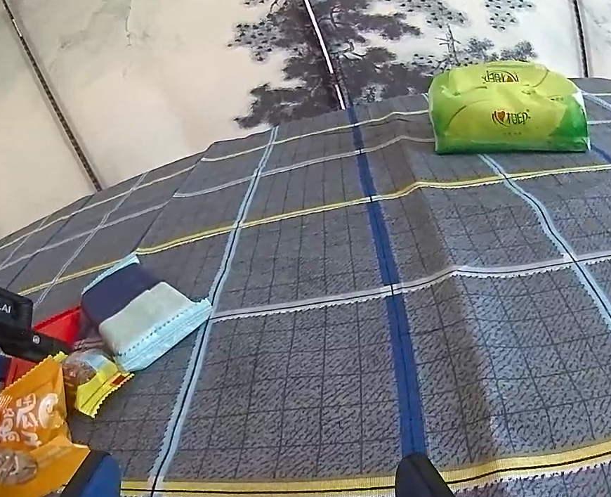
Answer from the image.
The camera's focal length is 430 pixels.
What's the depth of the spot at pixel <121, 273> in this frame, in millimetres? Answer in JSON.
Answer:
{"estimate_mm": 297}
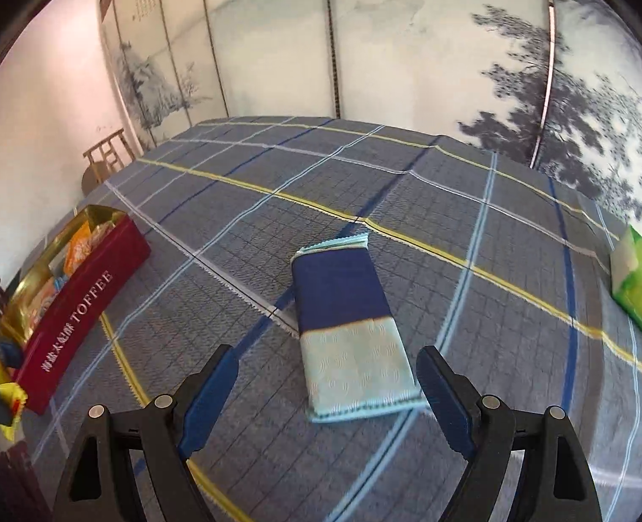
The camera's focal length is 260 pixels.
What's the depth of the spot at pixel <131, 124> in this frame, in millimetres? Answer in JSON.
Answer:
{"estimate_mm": 1450}
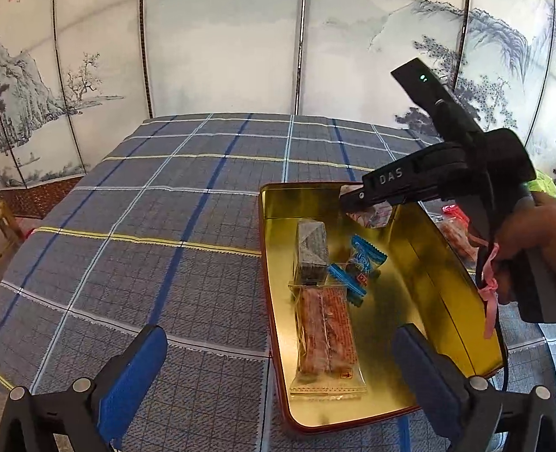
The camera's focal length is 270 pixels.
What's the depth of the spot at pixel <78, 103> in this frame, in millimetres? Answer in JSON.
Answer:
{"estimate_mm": 807}
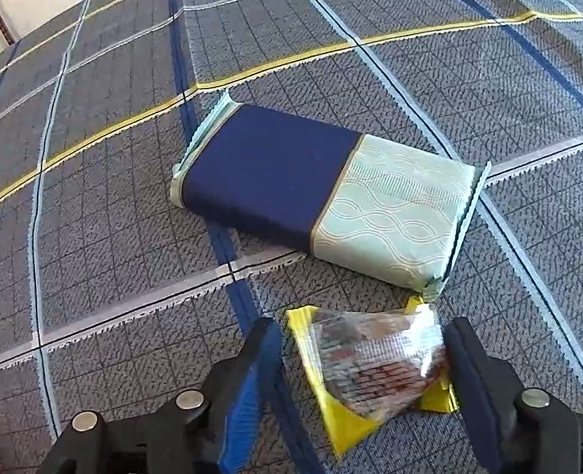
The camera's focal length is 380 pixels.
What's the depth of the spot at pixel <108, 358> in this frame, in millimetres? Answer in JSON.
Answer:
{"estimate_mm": 135}
